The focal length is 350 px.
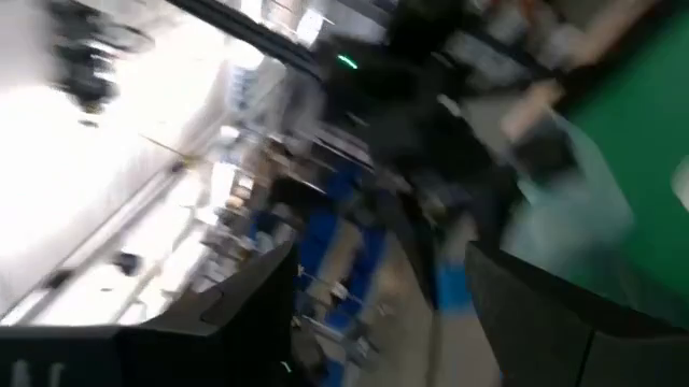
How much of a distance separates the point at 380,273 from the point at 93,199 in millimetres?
2553

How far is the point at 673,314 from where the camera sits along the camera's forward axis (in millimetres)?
273

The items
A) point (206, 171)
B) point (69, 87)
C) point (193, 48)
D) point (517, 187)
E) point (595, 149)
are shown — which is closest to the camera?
point (517, 187)

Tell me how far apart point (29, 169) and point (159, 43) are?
4.444 ft

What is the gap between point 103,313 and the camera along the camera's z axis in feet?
9.90

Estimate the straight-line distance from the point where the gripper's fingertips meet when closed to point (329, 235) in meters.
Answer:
3.42

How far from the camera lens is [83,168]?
2.55 meters

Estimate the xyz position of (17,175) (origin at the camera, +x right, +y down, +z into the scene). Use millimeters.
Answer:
(-2036, -134, 2160)

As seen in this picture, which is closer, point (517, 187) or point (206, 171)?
point (517, 187)

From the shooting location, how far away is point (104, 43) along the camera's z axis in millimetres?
2435

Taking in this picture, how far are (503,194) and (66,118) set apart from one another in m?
2.95

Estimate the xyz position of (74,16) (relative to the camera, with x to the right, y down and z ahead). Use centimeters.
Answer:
(-173.4, -115.9, 222.8)

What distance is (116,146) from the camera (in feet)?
9.06

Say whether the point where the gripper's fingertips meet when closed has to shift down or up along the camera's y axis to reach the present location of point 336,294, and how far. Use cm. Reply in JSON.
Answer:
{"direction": "down", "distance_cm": 93.0}

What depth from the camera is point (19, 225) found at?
2.24 meters

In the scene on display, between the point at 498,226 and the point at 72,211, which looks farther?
the point at 72,211

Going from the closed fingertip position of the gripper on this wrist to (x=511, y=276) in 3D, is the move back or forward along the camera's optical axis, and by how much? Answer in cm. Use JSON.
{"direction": "back", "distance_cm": 2.9}

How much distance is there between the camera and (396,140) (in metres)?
0.24

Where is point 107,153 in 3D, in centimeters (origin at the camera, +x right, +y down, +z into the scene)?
(-184.6, -34.2, 269.6)

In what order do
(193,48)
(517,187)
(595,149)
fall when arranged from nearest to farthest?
(517,187) < (595,149) < (193,48)

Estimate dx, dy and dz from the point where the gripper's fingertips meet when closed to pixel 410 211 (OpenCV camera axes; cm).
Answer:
(4.1, -0.7, 16.8)

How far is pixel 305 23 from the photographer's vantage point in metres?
3.63

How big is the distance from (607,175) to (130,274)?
3.70 m

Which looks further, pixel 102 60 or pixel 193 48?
pixel 193 48

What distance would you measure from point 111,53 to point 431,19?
295.5 cm

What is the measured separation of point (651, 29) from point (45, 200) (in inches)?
121.84

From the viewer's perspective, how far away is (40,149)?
2.24 m
